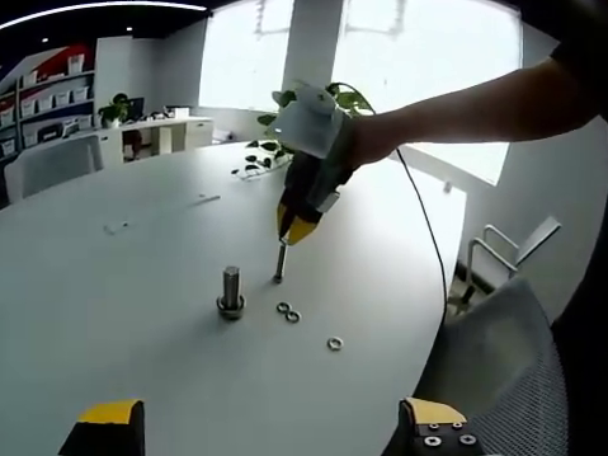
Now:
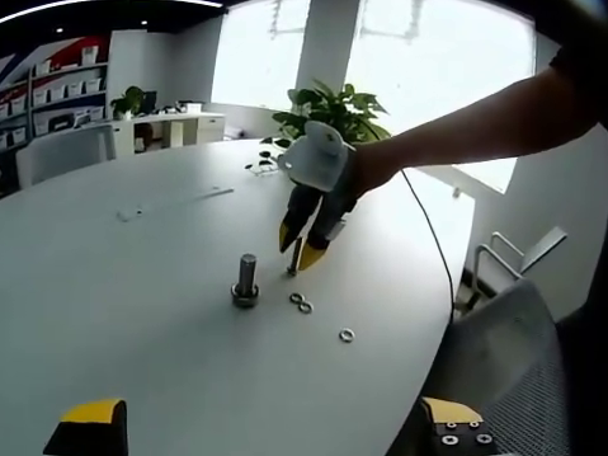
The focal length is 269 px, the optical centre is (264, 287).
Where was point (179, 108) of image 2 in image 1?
[167, 113]
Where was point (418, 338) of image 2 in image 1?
[410, 342]
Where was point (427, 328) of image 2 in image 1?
[418, 330]
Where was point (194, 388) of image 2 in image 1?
[183, 404]
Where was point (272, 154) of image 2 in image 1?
[258, 158]
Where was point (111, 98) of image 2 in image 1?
[98, 106]
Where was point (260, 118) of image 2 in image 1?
[248, 120]
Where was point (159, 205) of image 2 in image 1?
[145, 215]
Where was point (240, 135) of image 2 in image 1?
[229, 138]
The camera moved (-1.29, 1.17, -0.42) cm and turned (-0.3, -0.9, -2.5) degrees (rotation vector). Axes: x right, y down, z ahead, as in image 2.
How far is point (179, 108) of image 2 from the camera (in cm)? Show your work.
Match in image 1: (167, 113)
Lens distortion: too large to triangulate
Estimated depth ≈ 314.2 cm
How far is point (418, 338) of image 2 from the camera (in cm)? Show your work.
Match in image 1: (410, 342)
Lens distortion: too large to triangulate
Estimated depth ≈ 32.8 cm
